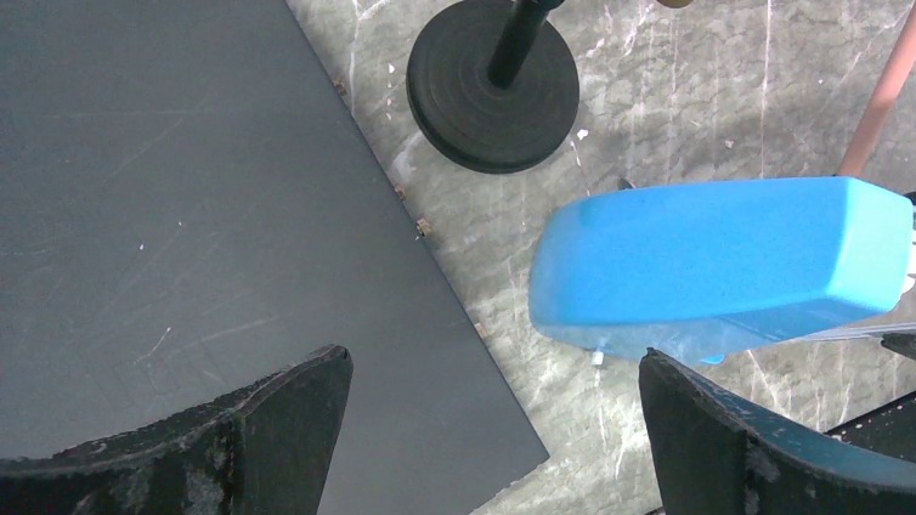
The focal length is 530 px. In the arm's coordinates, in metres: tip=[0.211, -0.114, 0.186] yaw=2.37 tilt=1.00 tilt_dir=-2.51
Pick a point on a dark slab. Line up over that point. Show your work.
Dark slab: at (213, 249)
Going straight down, the gripper lands at: (440, 349)
Offset right in the picture: about -0.112 m
Offset up in the picture: about 0.048 m
Picture right, in the arm's axes = (cos(yaw), sin(yaw)) = (cos(2.37), sin(2.37)) = (-0.717, 0.697)
Picture up, in the arm's axes = (-sin(yaw), cos(yaw)) = (-0.697, -0.717)
Move = offset right * picture right + offset up * picture up = -0.112 * (-0.717, 0.697) + 0.048 * (-0.697, -0.717) = (0.047, -0.112) m
Target = tip + move = (0.211, -0.114) + (0.047, -0.112) = (0.258, -0.226) m
Distance to move = sqrt(0.047^2 + (-0.112)^2) = 0.121 m
Lined up to begin with (within 0.02 m)? 0.121 >= 0.02, so no
